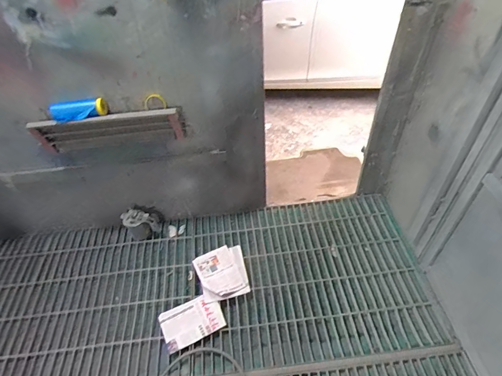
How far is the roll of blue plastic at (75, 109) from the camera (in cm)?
142.5
